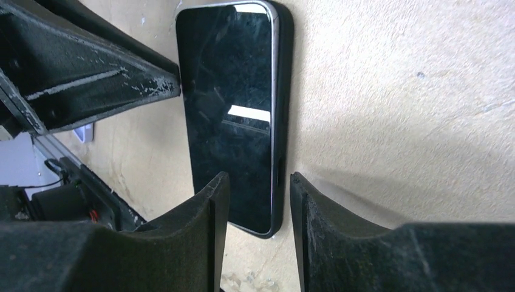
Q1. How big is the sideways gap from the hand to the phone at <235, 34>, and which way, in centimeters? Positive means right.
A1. -1.4

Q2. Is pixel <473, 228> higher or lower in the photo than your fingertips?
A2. lower

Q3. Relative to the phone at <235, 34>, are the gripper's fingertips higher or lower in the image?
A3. lower

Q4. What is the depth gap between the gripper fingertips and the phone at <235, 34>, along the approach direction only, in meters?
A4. 0.065

